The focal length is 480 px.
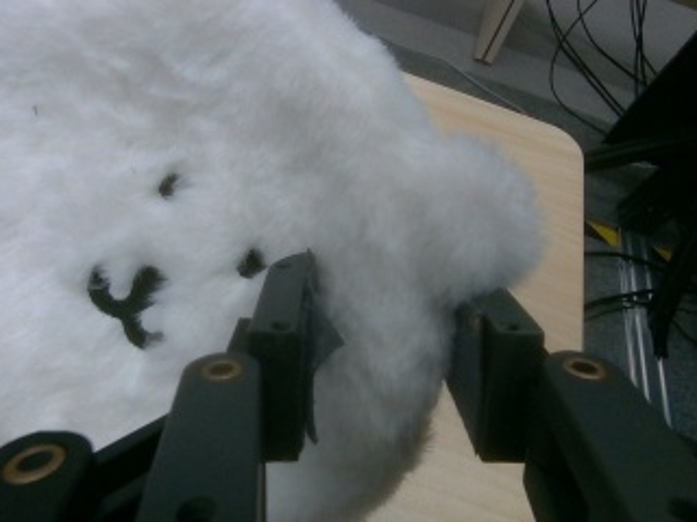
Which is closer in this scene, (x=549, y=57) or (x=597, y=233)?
(x=597, y=233)

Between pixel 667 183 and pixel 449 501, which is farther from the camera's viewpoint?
pixel 667 183

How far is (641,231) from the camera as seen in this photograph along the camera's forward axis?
4.178 ft

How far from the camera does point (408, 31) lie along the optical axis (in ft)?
5.058

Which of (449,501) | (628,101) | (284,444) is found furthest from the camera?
(628,101)

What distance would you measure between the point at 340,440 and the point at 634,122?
1323 mm

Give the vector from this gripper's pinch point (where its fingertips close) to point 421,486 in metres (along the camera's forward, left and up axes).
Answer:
(0.088, -0.026, -0.089)

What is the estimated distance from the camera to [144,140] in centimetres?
10.8

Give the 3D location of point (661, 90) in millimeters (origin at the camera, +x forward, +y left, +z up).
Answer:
(1075, -695, 381)

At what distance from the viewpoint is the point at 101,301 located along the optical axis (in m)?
0.103

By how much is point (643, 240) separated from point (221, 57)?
139.9 cm

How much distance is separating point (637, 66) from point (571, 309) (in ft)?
5.604

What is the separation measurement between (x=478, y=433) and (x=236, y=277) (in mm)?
53

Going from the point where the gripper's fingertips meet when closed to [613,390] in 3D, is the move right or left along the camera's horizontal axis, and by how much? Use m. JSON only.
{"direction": "right", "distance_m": 0.032}

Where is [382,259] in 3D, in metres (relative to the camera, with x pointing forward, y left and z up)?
(0.089, -0.006, 0.000)

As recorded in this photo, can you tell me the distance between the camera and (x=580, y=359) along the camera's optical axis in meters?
0.073

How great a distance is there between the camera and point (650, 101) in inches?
43.37

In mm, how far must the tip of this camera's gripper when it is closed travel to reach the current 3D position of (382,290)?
24

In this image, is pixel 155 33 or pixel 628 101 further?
pixel 628 101

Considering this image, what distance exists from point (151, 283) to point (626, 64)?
6.493 ft

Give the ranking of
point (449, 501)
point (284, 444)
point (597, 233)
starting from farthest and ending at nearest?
point (597, 233) → point (449, 501) → point (284, 444)

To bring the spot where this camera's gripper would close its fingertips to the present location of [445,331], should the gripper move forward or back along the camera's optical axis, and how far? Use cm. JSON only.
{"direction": "back", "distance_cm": 2.3}

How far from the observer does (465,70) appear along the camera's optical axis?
4.882 feet

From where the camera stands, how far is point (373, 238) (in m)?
0.090

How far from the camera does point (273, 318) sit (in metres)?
0.074

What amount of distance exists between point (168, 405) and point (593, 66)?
6.219ft

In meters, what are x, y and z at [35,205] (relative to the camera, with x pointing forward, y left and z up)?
(0.102, 0.070, 0.012)
